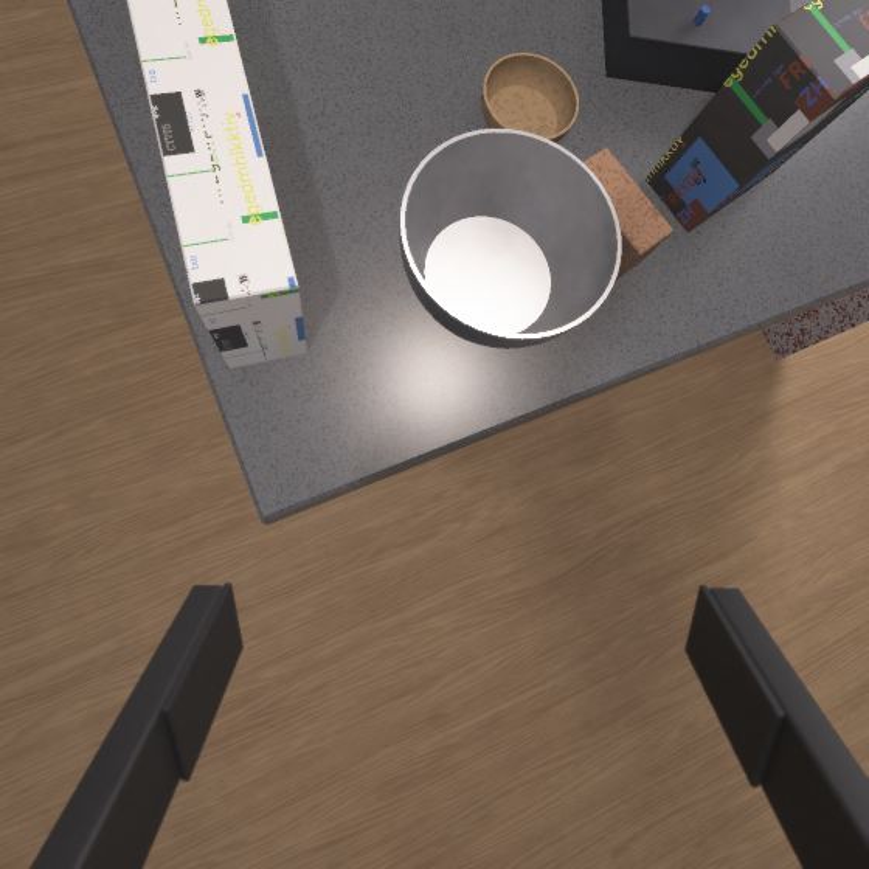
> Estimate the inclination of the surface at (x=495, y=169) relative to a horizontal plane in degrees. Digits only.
72
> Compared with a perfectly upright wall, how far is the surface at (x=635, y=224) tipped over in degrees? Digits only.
90
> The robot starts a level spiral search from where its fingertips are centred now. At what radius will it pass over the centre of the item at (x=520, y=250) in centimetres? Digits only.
15.1
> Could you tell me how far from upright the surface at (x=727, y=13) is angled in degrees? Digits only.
90
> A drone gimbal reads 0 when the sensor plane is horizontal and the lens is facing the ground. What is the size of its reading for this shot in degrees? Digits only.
15
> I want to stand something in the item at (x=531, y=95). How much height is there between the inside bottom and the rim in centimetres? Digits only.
1.5
